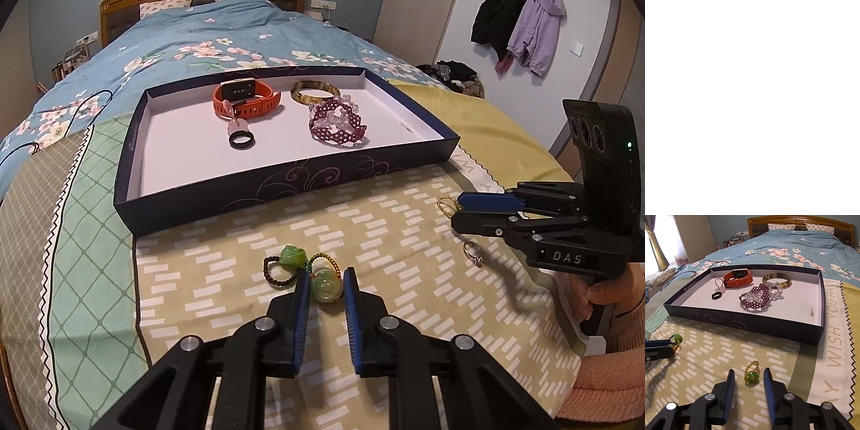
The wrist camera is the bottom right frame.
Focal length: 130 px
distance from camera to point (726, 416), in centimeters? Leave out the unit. 6.1
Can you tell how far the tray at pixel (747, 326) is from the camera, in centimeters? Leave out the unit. 16.8
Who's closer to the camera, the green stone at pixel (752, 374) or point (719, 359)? green stone at pixel (752, 374)
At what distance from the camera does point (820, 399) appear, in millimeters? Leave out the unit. 93
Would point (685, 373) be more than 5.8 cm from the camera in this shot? Yep
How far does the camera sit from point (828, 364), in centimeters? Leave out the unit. 12.0
